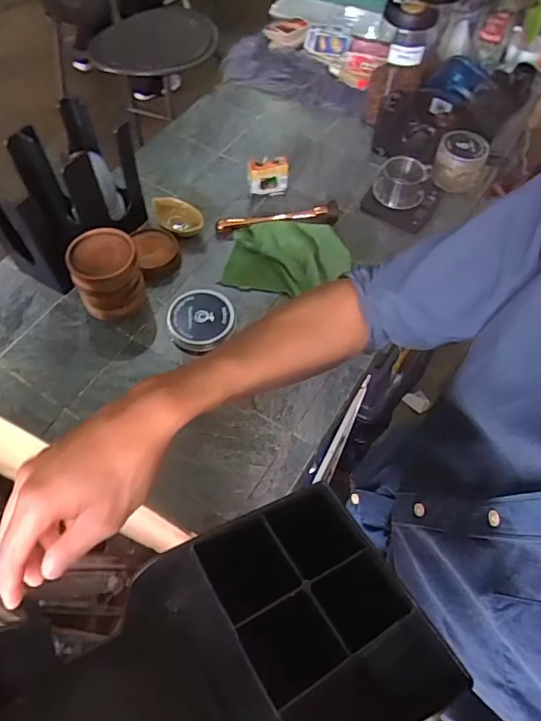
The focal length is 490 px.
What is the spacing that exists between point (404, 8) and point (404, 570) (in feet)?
3.086

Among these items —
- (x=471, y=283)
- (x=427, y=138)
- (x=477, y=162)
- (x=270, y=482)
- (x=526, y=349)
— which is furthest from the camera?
(x=427, y=138)

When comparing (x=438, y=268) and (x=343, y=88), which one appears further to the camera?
(x=343, y=88)

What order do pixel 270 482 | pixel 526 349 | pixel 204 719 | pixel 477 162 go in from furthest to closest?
pixel 477 162
pixel 270 482
pixel 526 349
pixel 204 719

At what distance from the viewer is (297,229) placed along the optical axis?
85.9 cm

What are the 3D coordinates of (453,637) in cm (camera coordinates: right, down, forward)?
(14.3, 21.7, 38.8)

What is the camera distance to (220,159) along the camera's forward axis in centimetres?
100.0

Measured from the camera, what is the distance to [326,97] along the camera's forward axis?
1078 millimetres

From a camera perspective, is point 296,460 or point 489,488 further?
point 296,460

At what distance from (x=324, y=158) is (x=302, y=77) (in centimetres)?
25.8

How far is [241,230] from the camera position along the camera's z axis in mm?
886

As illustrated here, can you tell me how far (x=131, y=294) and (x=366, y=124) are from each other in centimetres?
65.4

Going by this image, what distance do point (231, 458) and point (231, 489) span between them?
4.2cm

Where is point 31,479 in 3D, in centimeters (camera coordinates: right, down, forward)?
(-15.8, 7.8, 32.6)

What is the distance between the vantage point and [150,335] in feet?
2.604

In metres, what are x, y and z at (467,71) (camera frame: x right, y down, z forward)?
(0.408, -0.598, 1.021)

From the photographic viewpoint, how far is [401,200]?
2.998 ft

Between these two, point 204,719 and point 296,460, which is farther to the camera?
point 296,460

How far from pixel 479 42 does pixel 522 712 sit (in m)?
1.184

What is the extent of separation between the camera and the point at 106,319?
31.13 inches

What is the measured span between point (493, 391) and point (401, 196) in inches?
25.57

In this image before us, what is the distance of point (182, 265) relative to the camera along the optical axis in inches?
33.63

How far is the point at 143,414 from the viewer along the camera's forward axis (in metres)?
0.341
